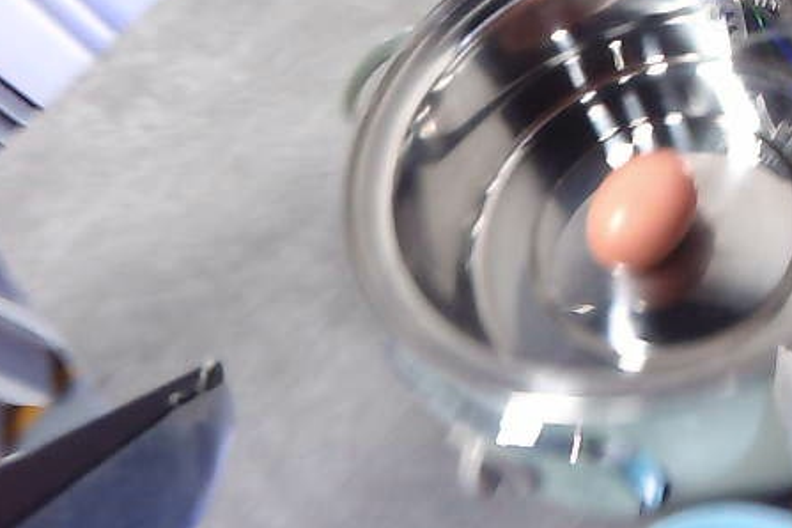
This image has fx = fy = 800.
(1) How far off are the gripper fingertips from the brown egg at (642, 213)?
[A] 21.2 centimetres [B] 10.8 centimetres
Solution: [A] 21.2 centimetres
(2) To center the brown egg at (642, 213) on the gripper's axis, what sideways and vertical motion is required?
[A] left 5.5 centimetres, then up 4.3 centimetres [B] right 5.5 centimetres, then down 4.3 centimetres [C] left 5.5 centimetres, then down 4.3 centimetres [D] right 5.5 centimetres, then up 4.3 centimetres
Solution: [B] right 5.5 centimetres, then down 4.3 centimetres
